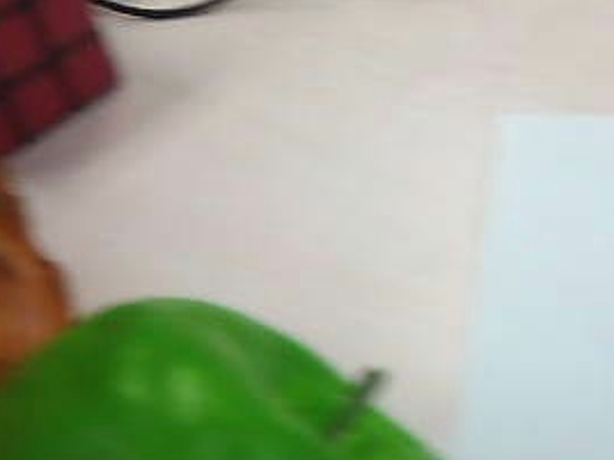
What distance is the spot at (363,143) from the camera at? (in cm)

29.8

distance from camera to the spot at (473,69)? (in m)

0.317

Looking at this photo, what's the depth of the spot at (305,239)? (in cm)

27.0

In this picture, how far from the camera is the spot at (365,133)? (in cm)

30.0

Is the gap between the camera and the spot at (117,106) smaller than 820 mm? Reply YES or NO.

YES

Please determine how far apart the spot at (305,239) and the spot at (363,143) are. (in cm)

4.2

